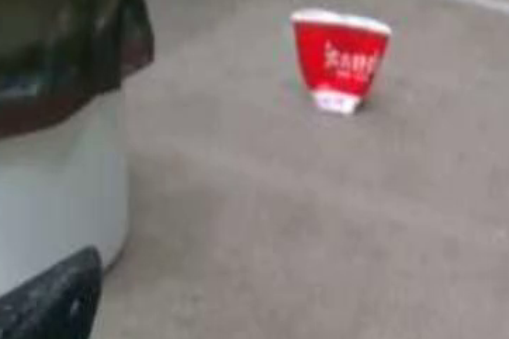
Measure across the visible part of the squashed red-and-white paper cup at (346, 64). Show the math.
Physical span ≈ 12.3 cm
Edges: (298, 56), (377, 69)
Apparent span = √((377 − 298)² + (69 − 56)²) = 80 px
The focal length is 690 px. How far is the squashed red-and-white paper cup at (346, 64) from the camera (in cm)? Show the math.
Distance from the camera = focal length × physical span / apparent span = 690 × 12.3 / 80 = 106.1 cm
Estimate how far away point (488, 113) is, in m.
1.044
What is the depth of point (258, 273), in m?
0.680
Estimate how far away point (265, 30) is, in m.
1.218
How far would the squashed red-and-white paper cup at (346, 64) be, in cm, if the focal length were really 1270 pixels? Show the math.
Distance from the camera = focal length × physical span / apparent span = 1270 × 12.3 / 80 = 195.3 cm
